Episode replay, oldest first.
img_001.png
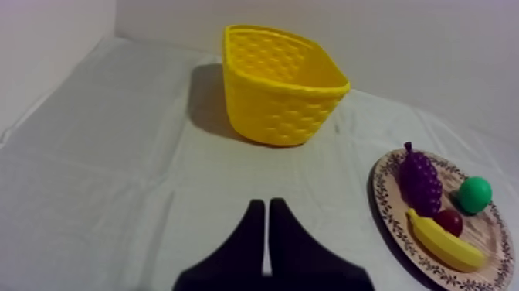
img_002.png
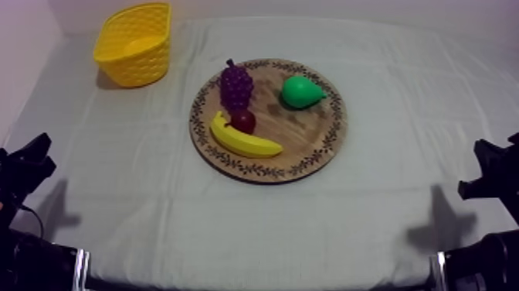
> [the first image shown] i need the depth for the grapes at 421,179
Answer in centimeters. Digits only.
41.5
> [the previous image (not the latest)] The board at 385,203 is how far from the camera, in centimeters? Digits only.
40.6
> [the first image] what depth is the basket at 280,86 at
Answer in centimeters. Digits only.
37.5
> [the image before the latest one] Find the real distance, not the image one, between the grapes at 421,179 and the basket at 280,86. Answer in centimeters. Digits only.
26.1
